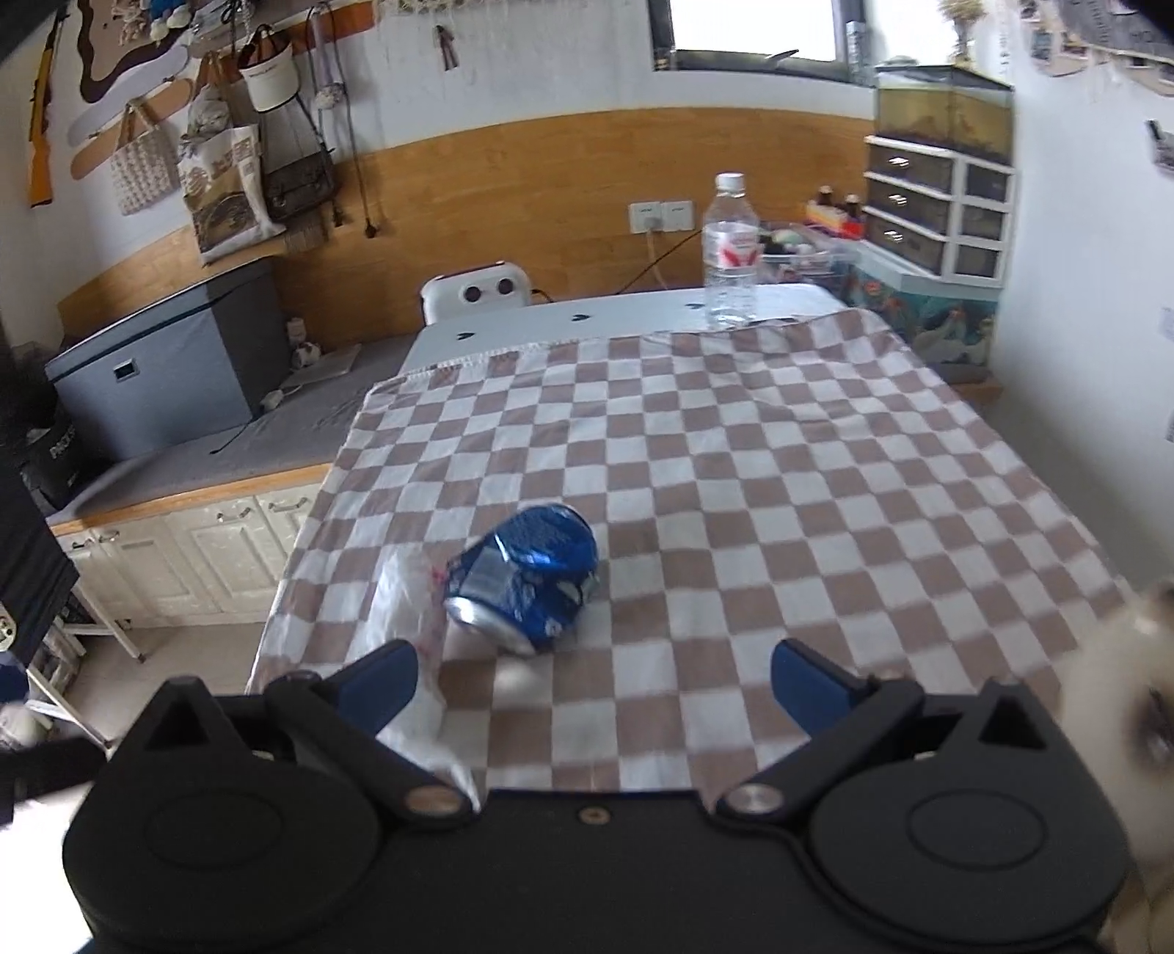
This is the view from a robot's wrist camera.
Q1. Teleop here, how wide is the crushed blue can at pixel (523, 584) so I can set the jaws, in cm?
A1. Approx. 9.6 cm.

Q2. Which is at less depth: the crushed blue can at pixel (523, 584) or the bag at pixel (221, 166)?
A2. The crushed blue can.

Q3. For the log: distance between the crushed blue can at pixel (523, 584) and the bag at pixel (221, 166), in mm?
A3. Approx. 1445 mm.

